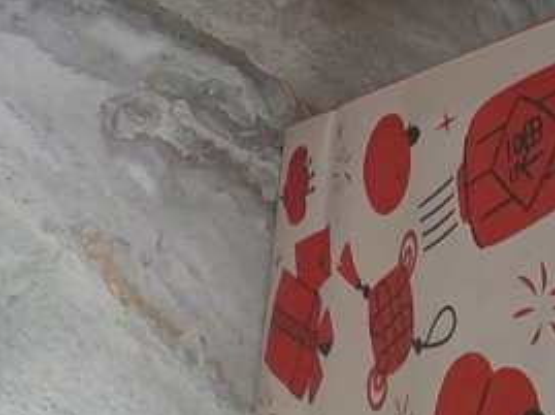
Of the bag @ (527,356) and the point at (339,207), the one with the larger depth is the point at (339,207).
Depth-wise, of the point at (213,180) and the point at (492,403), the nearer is the point at (492,403).
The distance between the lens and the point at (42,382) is 35.5 centimeters.
